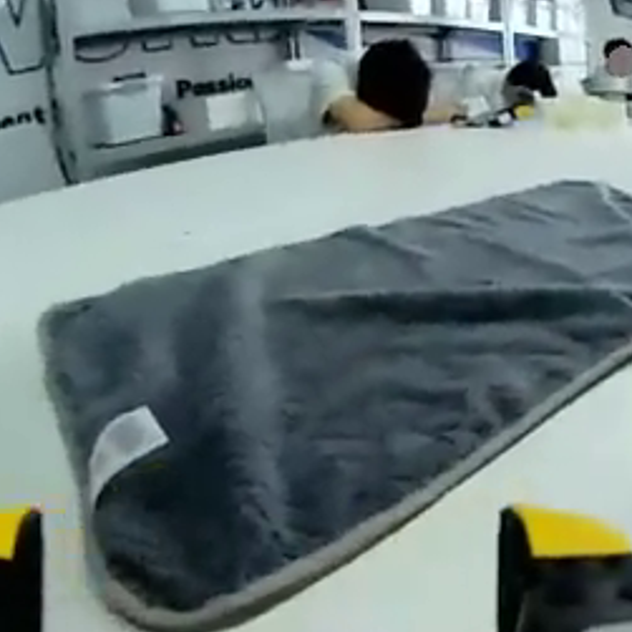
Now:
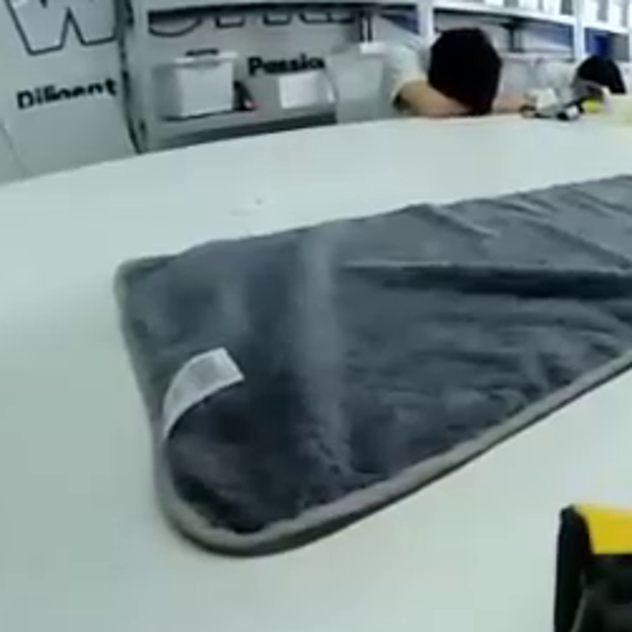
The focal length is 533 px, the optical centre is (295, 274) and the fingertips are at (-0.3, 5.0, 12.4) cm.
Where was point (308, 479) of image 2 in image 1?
[247, 548]
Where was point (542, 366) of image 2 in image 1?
[493, 399]
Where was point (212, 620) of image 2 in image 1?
out of view
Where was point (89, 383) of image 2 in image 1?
[15, 445]
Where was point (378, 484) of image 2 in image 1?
[323, 548]
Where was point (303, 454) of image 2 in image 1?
[240, 521]
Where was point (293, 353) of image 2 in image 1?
[224, 405]
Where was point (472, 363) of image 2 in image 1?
[417, 403]
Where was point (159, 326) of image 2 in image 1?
[85, 378]
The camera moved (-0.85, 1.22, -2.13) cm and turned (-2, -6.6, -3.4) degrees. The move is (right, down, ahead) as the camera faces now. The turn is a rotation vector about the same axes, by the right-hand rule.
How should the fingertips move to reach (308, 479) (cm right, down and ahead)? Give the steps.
Match in image 1: (247, 548)
Lens distortion: too large to triangulate
Depth ~ 21.1 cm
Right of the camera ~ 0.5 cm
Down from the camera ~ 8.6 cm
Offset = (right, down, depth) - fingertips = (0.5, 8.6, 21.1) - (-0.3, 5.0, 12.4) = (0.8, 3.6, 8.7) cm
Between the fingers? no
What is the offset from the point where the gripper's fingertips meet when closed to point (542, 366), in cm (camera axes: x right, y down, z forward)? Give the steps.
Match in image 1: (493, 399)
Lens distortion: noticeable, but triangulation still works here
With the camera's turn undone = (493, 399) rotated by (2, 6.6, 3.4) degrees = (557, 399)
Parallax in y = 399 - 366 = 33 px
Pixels from centre = 399 - 274 = 125 px
Depth = (focal length * move down - pixels from centre * move ahead) / parallax = (533 * 1.22 - 125 * (-2.13)) / 33 = (650.26 - (-266.25)) / 33 = 916.51 / 33 = 27.8 cm
Right of the camera ~ 14.1 cm
Down from the camera ~ 5.3 cm
Offset = (right, down, depth) - fingertips = (14.1, 5.3, 27.8) - (-0.3, 5.0, 12.4) = (14.4, 0.3, 15.4) cm
Between the fingers? no
